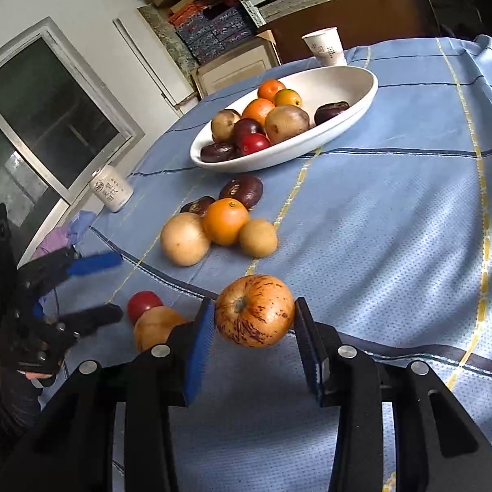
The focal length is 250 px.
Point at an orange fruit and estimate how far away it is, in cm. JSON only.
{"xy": [225, 216], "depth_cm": 18.5}
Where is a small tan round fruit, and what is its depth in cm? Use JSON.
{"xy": [258, 240], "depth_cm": 17.3}
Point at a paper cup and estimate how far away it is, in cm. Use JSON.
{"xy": [324, 42], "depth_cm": 34.0}
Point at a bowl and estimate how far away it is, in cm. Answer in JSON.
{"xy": [319, 86], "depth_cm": 31.7}
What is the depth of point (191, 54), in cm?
138.2
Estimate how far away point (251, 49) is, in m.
1.095
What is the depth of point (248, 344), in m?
0.109
